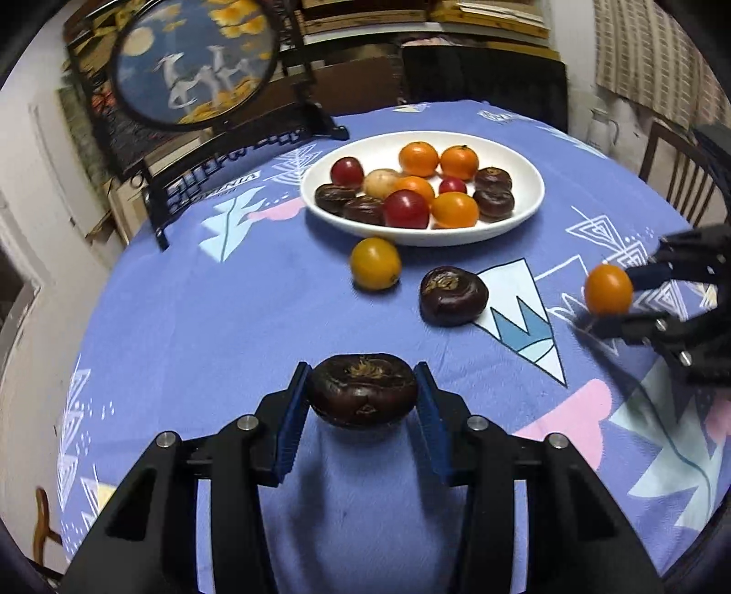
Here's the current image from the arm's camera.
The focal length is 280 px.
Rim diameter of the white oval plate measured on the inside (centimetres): 24.7
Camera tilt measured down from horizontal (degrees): 48
